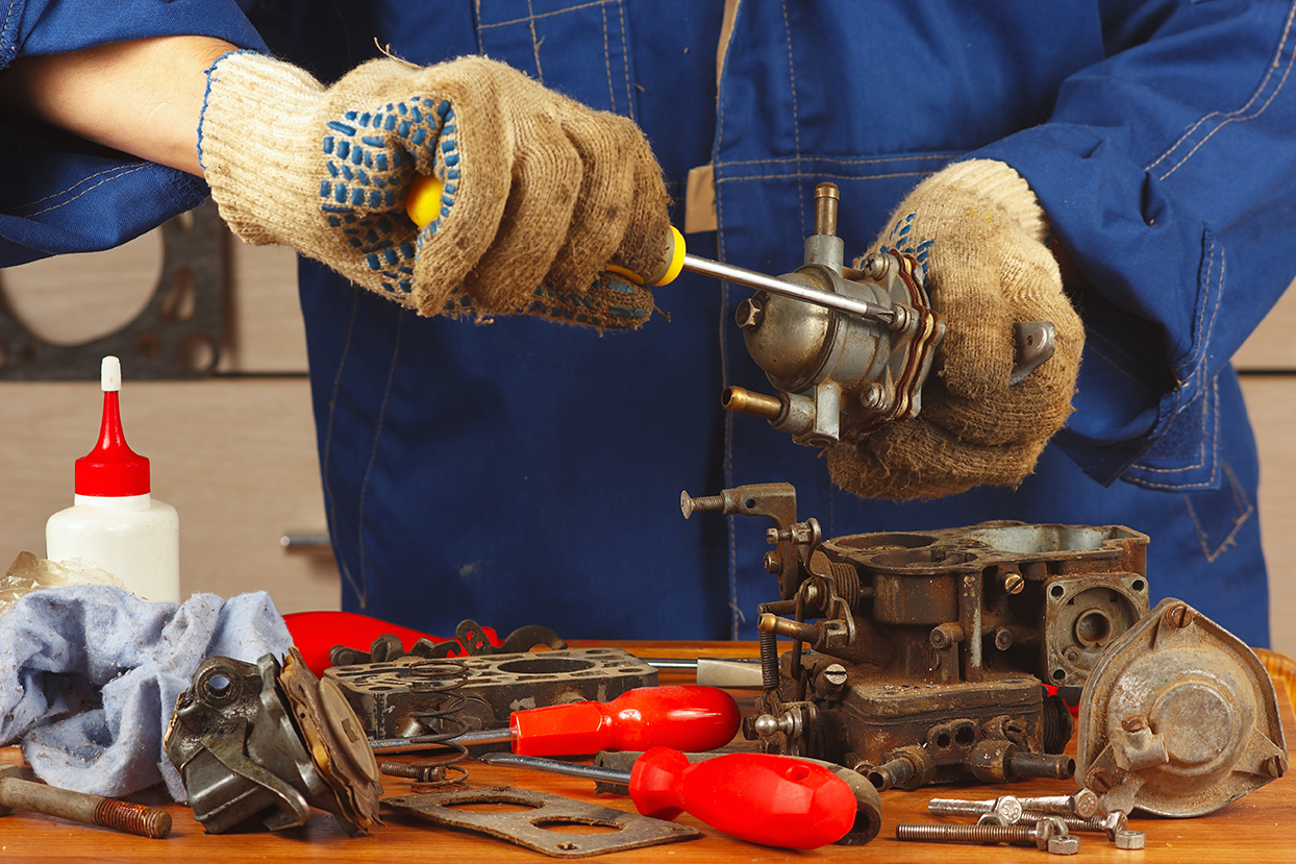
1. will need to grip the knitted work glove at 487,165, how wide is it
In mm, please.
about 95 mm
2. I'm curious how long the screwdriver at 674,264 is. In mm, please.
about 197 mm
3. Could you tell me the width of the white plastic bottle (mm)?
about 51 mm
